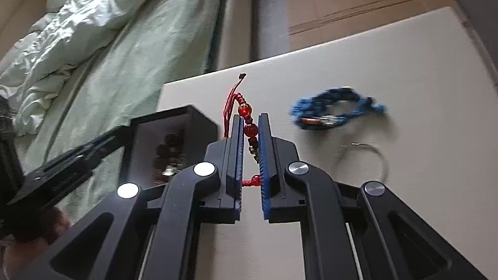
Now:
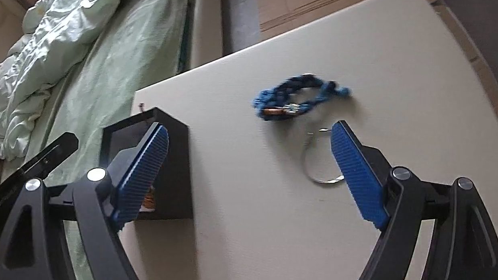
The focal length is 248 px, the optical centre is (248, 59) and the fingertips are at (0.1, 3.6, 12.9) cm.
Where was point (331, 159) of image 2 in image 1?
[360, 173]
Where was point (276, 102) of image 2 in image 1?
[314, 112]
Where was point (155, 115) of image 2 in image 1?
[189, 113]
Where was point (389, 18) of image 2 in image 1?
[424, 40]
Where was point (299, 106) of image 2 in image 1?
[336, 118]
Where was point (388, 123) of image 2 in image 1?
[416, 143]
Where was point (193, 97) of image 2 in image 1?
[225, 96]
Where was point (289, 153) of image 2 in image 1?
[321, 163]
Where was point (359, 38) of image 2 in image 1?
[397, 57]
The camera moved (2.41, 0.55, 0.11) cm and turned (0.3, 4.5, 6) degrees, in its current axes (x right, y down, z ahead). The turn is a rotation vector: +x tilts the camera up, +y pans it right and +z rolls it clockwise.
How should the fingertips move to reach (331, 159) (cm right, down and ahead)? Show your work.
Match in image 1: (360, 173)
Lens distortion: too large to triangulate
Estimated depth ~ 20.0 cm
Right of the camera ~ 7.4 cm
Down from the camera ~ 9.0 cm
Offset = (right, down, depth) - fingertips = (7.4, 9.0, 20.0) - (0.1, 3.6, 12.9) = (7.3, 5.4, 7.1) cm
If I closed now, would that point be between the fingertips? no
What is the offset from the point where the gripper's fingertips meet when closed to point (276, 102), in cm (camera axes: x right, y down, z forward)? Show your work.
Match in image 1: (314, 112)
Lens distortion: too large to triangulate
Estimated depth ~ 24.6 cm
Right of the camera = (x - centre x) * depth / focal length = (276 - 248) * 24.6 / 248 = 2.8 cm
Down from the camera = (y - centre y) * depth / focal length = (102 - 59) * 24.6 / 248 = 4.3 cm
Offset = (right, down, depth) - fingertips = (2.8, 4.3, 24.6) - (0.1, 3.6, 12.9) = (2.7, 0.7, 11.7) cm
If I closed now, would that point be between the fingertips? no
